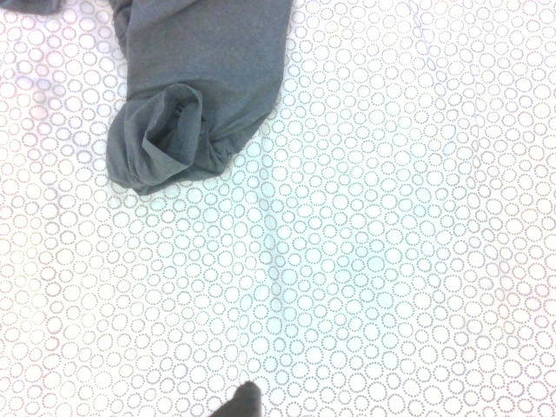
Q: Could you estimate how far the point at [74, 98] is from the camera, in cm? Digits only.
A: 37.8
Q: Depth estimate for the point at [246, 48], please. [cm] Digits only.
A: 36.6
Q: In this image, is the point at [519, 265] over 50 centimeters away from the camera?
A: No.
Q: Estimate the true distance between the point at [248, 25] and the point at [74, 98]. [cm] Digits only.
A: 13.4
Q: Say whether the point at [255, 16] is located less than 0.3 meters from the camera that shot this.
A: No.
